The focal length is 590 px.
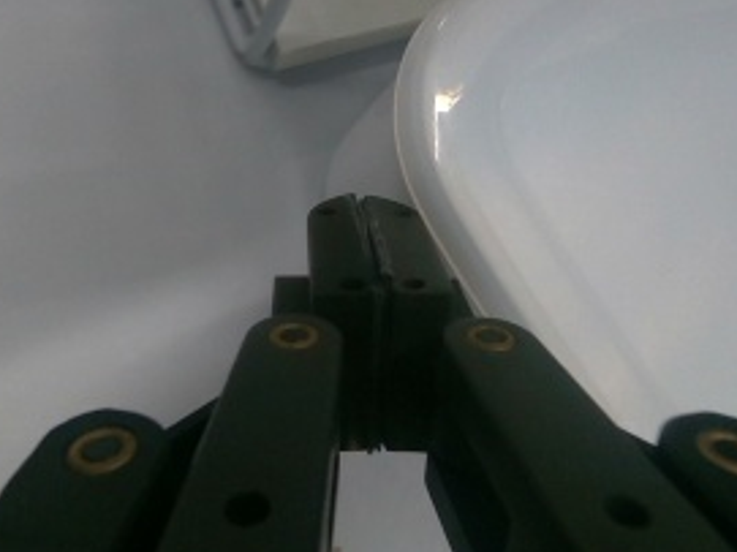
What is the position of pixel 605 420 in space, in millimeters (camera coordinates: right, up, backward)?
(24, -15, -64)

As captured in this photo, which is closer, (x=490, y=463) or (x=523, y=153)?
(x=490, y=463)

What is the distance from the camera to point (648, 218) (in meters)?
0.10

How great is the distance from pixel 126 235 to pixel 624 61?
104mm

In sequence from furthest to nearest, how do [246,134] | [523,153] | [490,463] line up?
[246,134]
[523,153]
[490,463]

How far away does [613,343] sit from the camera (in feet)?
0.31

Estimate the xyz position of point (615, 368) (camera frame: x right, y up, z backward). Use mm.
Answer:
(38, -14, -94)

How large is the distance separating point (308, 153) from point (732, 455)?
0.363ft

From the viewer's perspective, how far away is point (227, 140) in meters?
0.14

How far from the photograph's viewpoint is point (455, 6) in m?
0.09

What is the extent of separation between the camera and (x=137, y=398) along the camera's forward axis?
0.12 meters

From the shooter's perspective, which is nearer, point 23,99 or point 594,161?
point 594,161

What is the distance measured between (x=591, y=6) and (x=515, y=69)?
21mm

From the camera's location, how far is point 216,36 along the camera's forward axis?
0.14 meters

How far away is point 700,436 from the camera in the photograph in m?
0.06

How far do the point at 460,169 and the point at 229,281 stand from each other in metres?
0.07

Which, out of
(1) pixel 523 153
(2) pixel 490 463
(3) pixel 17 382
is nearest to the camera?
(2) pixel 490 463

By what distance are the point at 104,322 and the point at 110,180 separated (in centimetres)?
3.2

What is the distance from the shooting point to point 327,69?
153mm

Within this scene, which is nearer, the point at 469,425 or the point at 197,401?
the point at 469,425

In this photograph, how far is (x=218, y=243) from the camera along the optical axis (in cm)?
13.6

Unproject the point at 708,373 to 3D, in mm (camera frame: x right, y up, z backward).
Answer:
(56, -16, -102)

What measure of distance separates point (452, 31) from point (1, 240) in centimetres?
9.9
